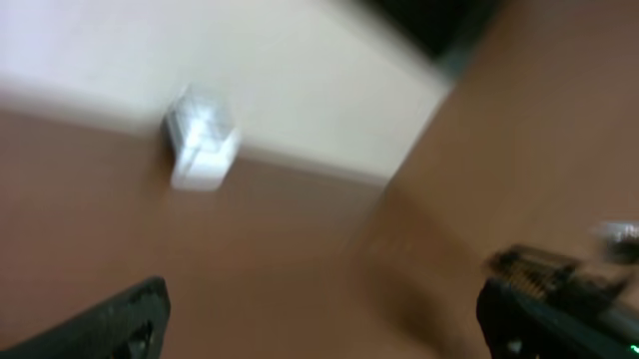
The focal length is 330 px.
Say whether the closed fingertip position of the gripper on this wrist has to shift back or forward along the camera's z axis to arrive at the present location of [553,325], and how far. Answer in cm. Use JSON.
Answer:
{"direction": "back", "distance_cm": 2.9}

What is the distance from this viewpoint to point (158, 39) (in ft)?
1.687

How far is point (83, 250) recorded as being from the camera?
27.7 cm

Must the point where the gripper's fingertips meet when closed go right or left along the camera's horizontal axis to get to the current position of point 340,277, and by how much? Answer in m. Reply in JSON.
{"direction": "right", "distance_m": 0.027}

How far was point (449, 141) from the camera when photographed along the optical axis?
1.018 metres

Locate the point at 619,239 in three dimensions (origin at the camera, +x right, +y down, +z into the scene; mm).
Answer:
(304, 61, 328)

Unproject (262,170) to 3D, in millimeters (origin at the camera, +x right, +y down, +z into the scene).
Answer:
(-106, -18, 579)

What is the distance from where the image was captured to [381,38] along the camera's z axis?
75.1 cm

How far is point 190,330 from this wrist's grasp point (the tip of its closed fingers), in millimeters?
227

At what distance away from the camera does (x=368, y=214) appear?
0.679 meters

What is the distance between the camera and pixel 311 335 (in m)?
0.335

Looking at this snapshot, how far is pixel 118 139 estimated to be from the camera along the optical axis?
1.399 feet

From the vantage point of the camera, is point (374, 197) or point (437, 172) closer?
point (374, 197)

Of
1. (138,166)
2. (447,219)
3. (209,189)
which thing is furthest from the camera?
(447,219)

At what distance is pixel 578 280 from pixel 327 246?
0.985 feet

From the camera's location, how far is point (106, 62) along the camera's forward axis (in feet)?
1.626

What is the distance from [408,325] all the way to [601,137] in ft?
2.285

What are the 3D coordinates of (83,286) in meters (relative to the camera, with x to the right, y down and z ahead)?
(-0.188, 0.084, 0.253)

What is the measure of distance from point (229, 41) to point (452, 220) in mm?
786

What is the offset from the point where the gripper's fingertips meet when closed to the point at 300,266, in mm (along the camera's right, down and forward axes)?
(-27, 78, 323)

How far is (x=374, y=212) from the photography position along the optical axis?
701 millimetres

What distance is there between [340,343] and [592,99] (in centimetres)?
85.2

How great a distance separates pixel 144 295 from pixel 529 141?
99.3 cm

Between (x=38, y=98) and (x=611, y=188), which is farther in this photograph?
(x=611, y=188)

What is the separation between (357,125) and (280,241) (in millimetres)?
529

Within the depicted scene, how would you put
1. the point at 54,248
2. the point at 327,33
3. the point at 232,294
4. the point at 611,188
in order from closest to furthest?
the point at 54,248, the point at 232,294, the point at 327,33, the point at 611,188
